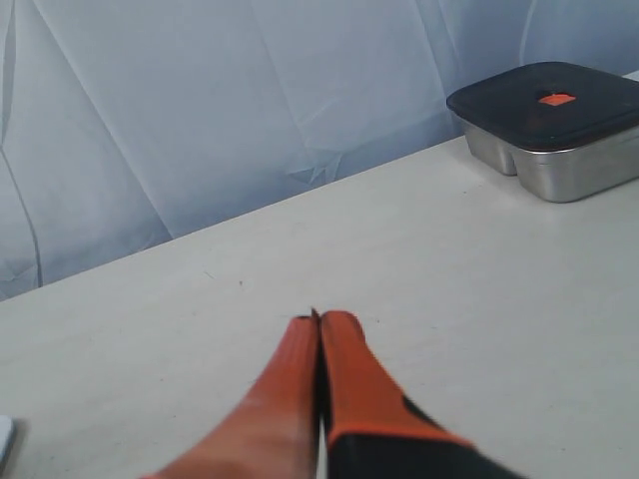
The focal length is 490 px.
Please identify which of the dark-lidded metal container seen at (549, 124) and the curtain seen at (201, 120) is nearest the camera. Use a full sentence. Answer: Of the two, the dark-lidded metal container seen at (549, 124) and the curtain seen at (201, 120), the one nearest the camera is the dark-lidded metal container.
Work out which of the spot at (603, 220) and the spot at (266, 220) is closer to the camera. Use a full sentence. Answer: Comparing the spot at (603, 220) and the spot at (266, 220), the smaller distance from the camera belongs to the spot at (603, 220).
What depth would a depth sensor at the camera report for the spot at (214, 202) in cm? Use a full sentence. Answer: The camera is separated from the spot at (214, 202) by 75.9 cm.
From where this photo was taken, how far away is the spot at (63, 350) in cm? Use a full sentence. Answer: The distance between the lens and the spot at (63, 350) is 54.5 cm.
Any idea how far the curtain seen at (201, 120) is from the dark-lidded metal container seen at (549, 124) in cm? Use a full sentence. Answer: distance from the curtain seen at (201, 120) to the dark-lidded metal container seen at (549, 124) is roughly 44.7 cm
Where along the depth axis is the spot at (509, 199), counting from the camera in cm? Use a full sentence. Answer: Seen from the camera, the spot at (509, 199) lies at a depth of 54.5 cm.
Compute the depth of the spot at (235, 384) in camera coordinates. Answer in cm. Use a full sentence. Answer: As far as I can tell, the spot at (235, 384) is 42.2 cm from the camera.
